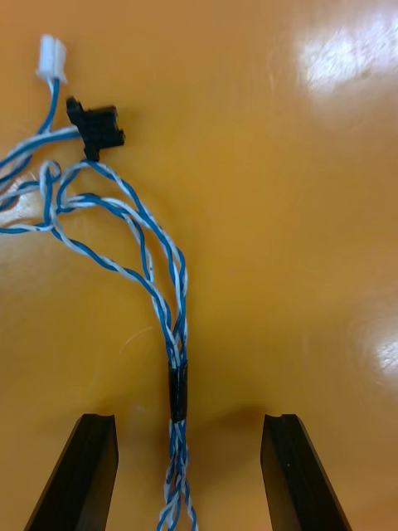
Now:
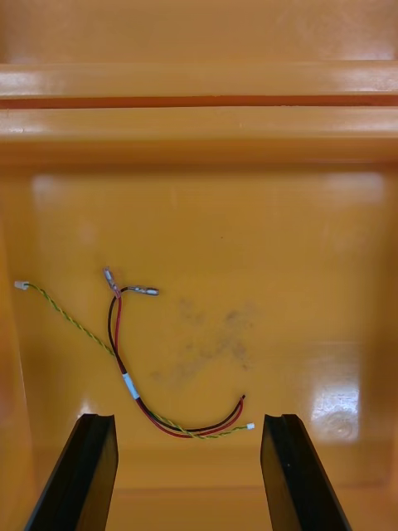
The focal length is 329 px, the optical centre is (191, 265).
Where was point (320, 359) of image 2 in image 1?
out of view
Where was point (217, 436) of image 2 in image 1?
out of view
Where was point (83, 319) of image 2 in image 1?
out of view
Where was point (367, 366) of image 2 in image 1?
out of view
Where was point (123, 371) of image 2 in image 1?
out of view
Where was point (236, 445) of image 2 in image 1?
out of view
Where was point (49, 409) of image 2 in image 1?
out of view
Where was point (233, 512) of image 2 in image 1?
out of view
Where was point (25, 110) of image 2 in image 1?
out of view
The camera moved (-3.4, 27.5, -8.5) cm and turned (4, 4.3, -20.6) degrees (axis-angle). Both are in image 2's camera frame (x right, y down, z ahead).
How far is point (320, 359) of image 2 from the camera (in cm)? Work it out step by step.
In image 1: out of view, so can't triangulate
Depth ≈ 25.6 cm
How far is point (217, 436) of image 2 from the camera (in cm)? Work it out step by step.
In image 1: out of view, so can't triangulate
Depth ≈ 26.7 cm
